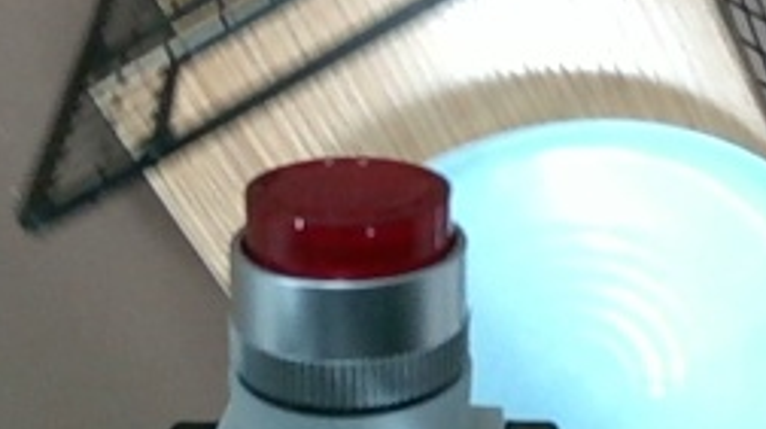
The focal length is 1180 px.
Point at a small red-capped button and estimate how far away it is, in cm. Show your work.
Position in the image: (345, 214)
Edge pixels: (247, 219), (448, 219)
Span in pixels = 448 − 247 = 201 px
Physical span ≈ 2.3 cm
Distance from the camera = focal length × physical span / span in pixels = 1180 × 2.3 / 201 = 13.5 cm
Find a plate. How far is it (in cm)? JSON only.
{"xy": [676, 305], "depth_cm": 33.3}
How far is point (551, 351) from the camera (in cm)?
33.3
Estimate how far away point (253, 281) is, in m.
0.135
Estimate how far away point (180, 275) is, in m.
0.484
